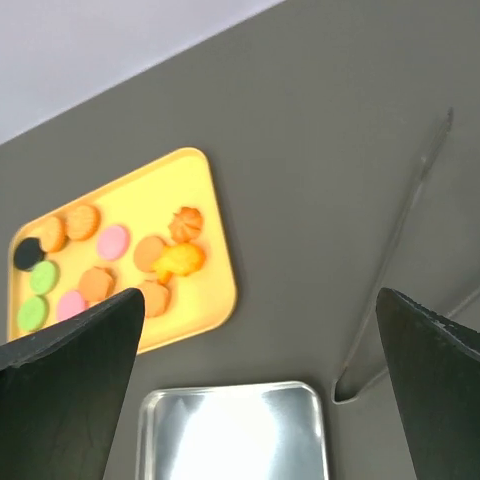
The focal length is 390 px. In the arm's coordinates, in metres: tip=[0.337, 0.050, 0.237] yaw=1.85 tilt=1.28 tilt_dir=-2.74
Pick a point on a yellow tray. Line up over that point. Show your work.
Yellow tray: at (141, 200)
Where the gripper would land: (355, 354)
Offset right in the image ≈ -0.245 m
Offset up in the image ≈ 0.191 m
Image right, in the arm's axes = (cos(yaw), sin(yaw)) = (cos(1.85), sin(1.85)) = (-0.276, 0.961)
Image up, in the arm's axes = (-sin(yaw), cos(yaw)) = (-0.961, -0.276)
Move = offset right × image right + offset up × image up = -0.245 × (-0.276, 0.961) + 0.191 × (-0.961, -0.276) = (-0.116, -0.288) m
New position = tip + move = (0.337, 0.050) + (-0.116, -0.288) = (0.221, -0.238) m
Distance to move = √((-0.116)² + (-0.288)²) = 0.310 m
Lined up before moving (within 0.02 m)? 0.310 ≥ 0.02, so no
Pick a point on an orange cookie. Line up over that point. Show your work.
Orange cookie: at (83, 219)
Where the gripper would land: (355, 354)
Offset right in the image ≈ -0.324 m
Offset up in the image ≈ 0.174 m
Image right, in the arm's axes = (cos(yaw), sin(yaw)) = (cos(1.85), sin(1.85)) = (-0.276, 0.961)
Image up, in the arm's axes = (-sin(yaw), cos(yaw)) = (-0.961, -0.276)
Move = offset right × image right + offset up × image up = -0.324 × (-0.276, 0.961) + 0.174 × (-0.961, -0.276) = (-0.078, -0.359) m
New position = tip + move = (0.337, 0.050) + (-0.078, -0.359) = (0.259, -0.309) m
Distance to move = √((-0.078)² + (-0.359)²) = 0.367 m
Lined up before moving (within 0.02 m)? 0.367 ≥ 0.02, so no
